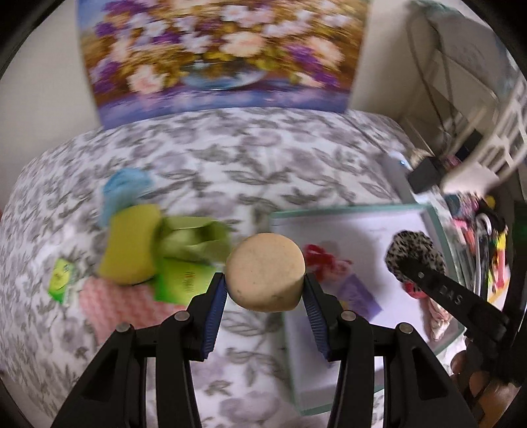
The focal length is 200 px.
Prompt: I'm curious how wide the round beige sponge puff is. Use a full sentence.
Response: The round beige sponge puff has a width of 5 centimetres.

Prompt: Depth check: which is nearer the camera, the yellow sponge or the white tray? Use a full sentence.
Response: Of the two, the yellow sponge and the white tray, the one nearest the camera is the yellow sponge.

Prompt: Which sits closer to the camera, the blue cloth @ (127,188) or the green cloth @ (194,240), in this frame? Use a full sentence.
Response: Between the green cloth @ (194,240) and the blue cloth @ (127,188), the nearer to the camera turns out to be the green cloth.

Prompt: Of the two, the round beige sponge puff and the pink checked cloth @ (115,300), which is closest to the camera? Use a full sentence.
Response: In the depth comparison of the round beige sponge puff and the pink checked cloth @ (115,300), the closer one is the round beige sponge puff.

